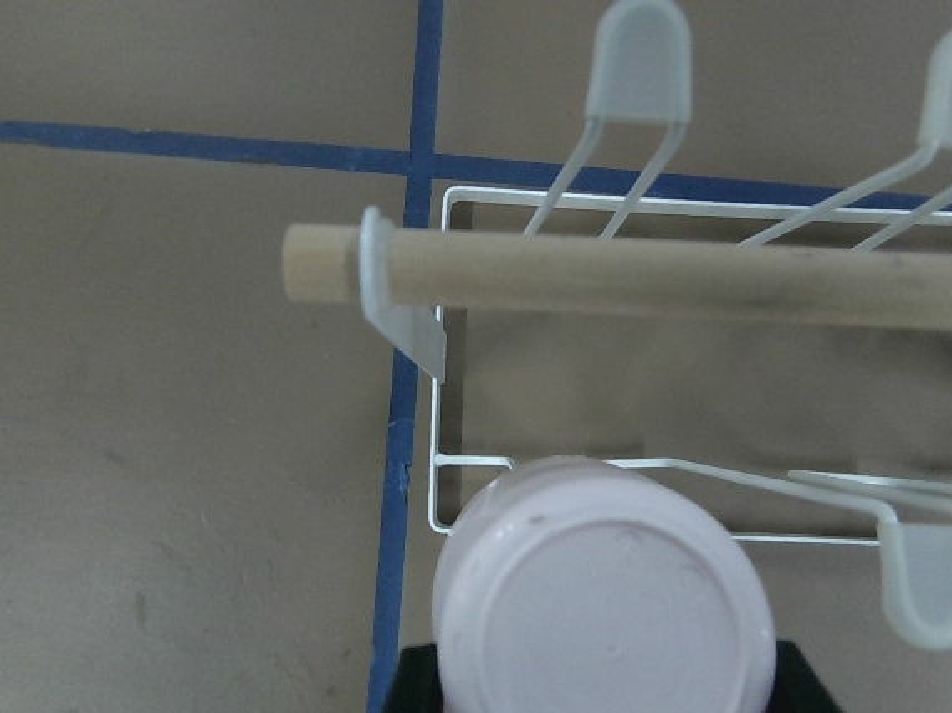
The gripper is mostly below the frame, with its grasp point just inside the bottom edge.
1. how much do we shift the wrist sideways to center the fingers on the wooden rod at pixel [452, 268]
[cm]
2.6 left
